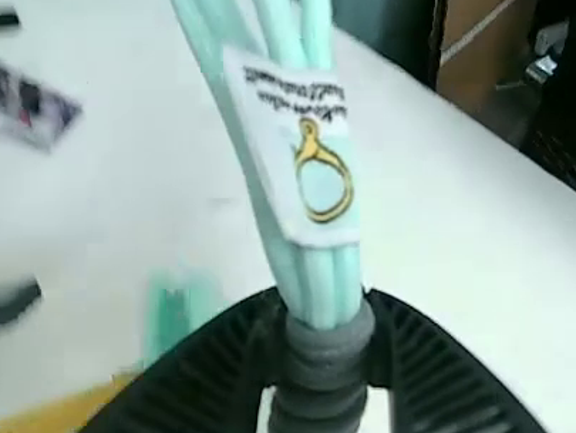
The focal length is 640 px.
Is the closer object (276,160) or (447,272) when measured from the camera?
(276,160)

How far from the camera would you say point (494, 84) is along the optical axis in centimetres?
145.5

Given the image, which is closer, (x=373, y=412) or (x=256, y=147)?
(x=256, y=147)

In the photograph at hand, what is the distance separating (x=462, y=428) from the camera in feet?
0.301

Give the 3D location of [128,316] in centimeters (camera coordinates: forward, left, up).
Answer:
(41.5, 9.9, -6.2)

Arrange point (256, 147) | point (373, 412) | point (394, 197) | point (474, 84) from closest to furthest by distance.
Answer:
point (256, 147) < point (373, 412) < point (394, 197) < point (474, 84)

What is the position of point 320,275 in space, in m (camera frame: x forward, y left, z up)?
(0.116, -0.006, -0.011)

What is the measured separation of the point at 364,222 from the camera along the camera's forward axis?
461 millimetres

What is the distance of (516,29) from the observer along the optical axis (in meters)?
1.374

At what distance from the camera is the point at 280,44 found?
0.364 ft

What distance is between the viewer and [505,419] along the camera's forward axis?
0.093 metres

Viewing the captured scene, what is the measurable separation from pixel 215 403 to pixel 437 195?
1.311 feet

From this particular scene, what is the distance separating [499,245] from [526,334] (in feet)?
0.225

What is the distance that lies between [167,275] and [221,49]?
335 millimetres

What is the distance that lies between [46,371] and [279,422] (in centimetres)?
30.4

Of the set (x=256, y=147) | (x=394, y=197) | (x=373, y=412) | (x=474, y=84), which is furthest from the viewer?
(x=474, y=84)

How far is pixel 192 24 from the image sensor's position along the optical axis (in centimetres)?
11.3

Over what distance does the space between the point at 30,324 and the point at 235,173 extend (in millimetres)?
167

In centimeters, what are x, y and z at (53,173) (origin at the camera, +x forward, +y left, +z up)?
(47.5, 16.5, 3.1)

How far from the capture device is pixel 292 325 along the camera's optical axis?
0.122 m

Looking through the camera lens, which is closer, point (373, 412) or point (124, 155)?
point (373, 412)

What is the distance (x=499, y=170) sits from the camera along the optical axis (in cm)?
49.4

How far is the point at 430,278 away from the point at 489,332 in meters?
0.053
